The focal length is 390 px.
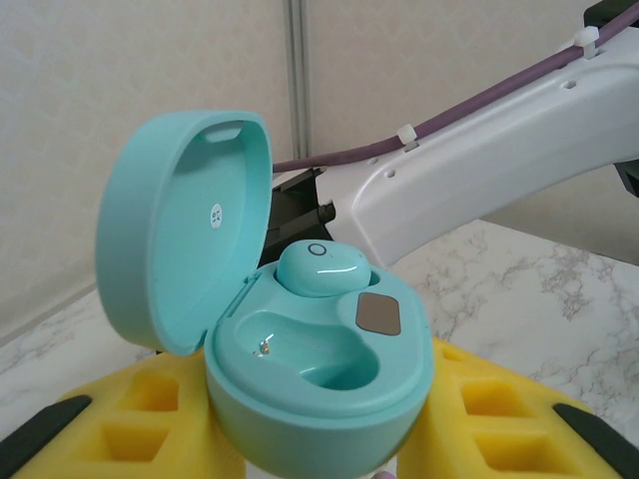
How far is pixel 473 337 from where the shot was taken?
506mm

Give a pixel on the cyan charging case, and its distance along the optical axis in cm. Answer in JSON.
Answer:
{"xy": [389, 399], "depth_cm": 5.6}

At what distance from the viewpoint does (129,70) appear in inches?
22.06

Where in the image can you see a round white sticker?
(216, 212)

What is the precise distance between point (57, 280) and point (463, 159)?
606mm

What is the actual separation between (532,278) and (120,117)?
66.5cm

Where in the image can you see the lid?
(185, 225)

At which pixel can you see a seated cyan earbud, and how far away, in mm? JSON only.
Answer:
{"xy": [321, 267], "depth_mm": 89}

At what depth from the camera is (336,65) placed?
82.3cm

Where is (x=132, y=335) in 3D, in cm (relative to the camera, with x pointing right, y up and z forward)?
(-3.1, -1.6, 6.6)

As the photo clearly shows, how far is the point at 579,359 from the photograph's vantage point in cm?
47.5

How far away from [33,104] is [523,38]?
70.8 cm

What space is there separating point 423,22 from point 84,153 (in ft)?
1.953

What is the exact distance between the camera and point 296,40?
2.692ft

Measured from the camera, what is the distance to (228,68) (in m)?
0.714

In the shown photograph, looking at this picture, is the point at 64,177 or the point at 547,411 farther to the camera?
the point at 64,177

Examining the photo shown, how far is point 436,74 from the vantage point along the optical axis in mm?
716

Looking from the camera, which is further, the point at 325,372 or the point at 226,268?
the point at 226,268

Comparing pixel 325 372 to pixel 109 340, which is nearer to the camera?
pixel 325 372

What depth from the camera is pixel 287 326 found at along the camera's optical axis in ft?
0.253

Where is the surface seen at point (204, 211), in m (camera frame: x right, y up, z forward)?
(-0.024, 0.006, 0.082)
